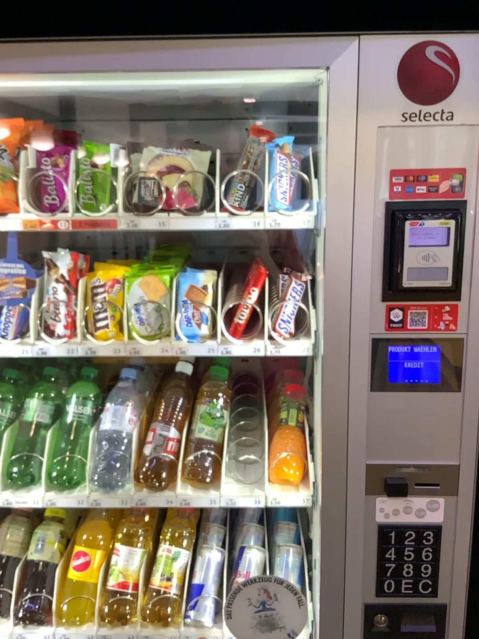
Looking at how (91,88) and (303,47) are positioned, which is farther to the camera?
(91,88)

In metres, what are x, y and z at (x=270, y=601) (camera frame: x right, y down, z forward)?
(0.05, 0.44, 1.01)

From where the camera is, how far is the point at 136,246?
1340mm

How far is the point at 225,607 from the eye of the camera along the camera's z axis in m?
1.03

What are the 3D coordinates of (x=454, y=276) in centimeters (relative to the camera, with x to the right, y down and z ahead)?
(29, -6, 87)

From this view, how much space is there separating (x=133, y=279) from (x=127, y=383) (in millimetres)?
305

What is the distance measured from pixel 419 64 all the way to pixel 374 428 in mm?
489

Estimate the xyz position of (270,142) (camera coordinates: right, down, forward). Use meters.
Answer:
(0.05, -0.26, 0.95)

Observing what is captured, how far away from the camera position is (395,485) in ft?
3.07

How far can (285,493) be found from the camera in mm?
1126

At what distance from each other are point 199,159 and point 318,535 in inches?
24.3

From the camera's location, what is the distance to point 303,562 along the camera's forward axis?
122 cm

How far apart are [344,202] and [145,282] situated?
15.5 inches

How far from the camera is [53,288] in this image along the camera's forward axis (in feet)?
3.55

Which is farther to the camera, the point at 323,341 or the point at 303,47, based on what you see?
the point at 323,341

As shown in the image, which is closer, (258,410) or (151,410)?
(151,410)

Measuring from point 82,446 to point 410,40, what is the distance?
2.86ft

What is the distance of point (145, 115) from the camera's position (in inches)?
61.0

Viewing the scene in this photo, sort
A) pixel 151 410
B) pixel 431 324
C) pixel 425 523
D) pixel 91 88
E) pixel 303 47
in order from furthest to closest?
pixel 151 410, pixel 91 88, pixel 425 523, pixel 431 324, pixel 303 47

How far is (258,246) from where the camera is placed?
49.2 inches

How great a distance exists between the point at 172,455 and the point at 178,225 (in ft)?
1.36

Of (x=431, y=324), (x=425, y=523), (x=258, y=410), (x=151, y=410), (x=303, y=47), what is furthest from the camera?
(x=258, y=410)

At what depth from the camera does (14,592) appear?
125 centimetres
